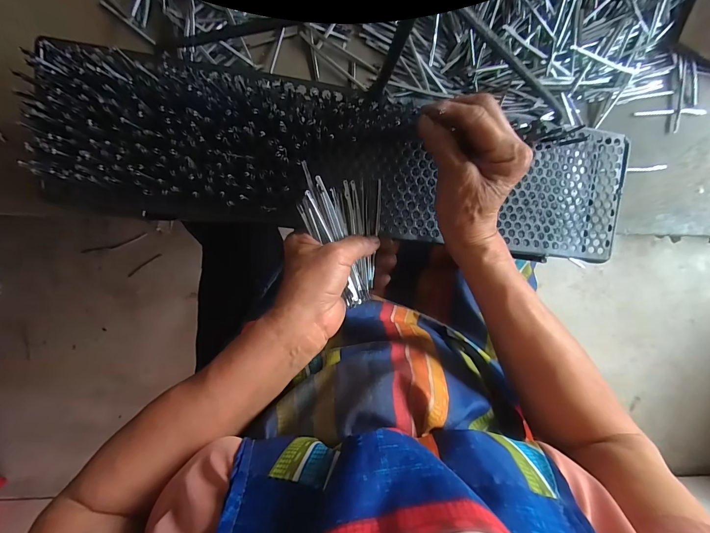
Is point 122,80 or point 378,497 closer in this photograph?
point 378,497

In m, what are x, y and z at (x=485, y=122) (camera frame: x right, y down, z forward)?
(0.095, -0.105, 0.248)

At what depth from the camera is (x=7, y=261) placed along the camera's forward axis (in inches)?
33.10

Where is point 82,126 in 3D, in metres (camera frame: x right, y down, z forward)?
(-0.231, -0.118, 0.288)

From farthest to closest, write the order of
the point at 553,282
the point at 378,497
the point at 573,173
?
the point at 553,282 → the point at 573,173 → the point at 378,497

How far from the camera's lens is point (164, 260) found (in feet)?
2.97

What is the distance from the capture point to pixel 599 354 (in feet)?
3.54

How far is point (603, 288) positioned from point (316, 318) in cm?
112.2

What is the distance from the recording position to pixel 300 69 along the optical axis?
1.360 feet

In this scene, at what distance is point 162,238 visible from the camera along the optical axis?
901 millimetres

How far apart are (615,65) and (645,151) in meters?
0.13

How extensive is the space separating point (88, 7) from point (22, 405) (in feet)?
3.20

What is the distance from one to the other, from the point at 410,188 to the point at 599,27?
332 millimetres

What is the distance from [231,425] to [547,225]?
38.3cm

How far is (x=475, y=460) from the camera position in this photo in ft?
0.67

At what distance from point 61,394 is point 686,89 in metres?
1.40

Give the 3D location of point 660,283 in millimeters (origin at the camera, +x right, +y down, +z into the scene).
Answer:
(967, 55, 1078)

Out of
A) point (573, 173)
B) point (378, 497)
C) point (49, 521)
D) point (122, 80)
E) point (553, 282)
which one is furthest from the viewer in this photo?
point (553, 282)

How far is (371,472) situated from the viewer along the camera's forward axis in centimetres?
16.6

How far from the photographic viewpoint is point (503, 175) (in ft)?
0.84

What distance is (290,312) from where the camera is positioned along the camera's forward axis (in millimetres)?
262

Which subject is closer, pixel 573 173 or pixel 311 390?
pixel 311 390
